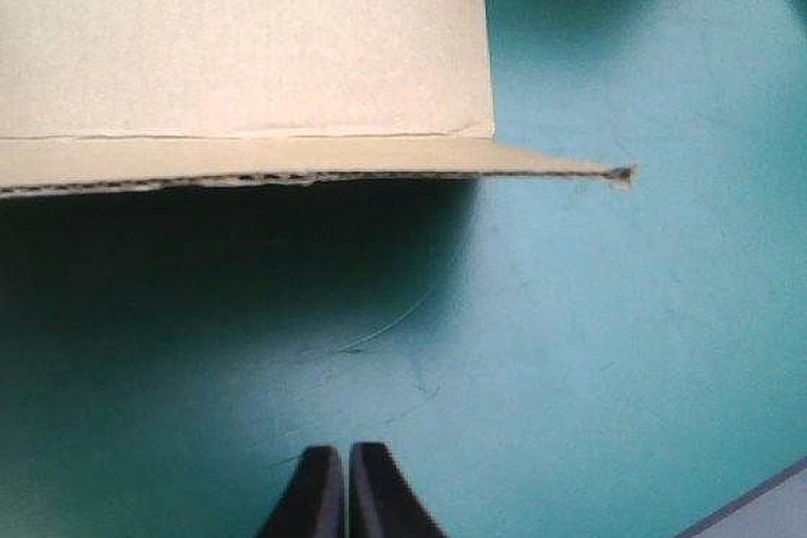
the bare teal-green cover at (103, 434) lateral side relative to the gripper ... left
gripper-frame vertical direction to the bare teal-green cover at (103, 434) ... down
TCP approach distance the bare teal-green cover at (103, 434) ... 6.7 centimetres
